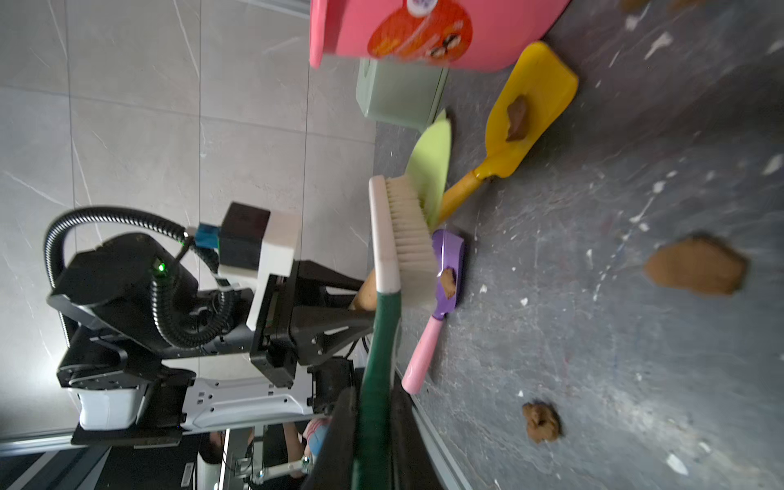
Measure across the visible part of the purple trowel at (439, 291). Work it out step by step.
True span ≈ 19.5 cm
Edges: (418, 392), (452, 233)
Span in the image = √((452 - 418)² + (392 - 233)²) = 163 px
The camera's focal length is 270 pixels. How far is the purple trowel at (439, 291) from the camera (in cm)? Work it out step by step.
Depth = focal length × true span / span in the image = 270 × 19.5 / 163 = 32.3 cm
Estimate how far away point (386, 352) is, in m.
0.091
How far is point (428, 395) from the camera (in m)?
0.387
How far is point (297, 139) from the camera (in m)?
0.726
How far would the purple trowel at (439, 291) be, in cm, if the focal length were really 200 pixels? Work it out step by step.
Depth = focal length × true span / span in the image = 200 × 19.5 / 163 = 23.9 cm
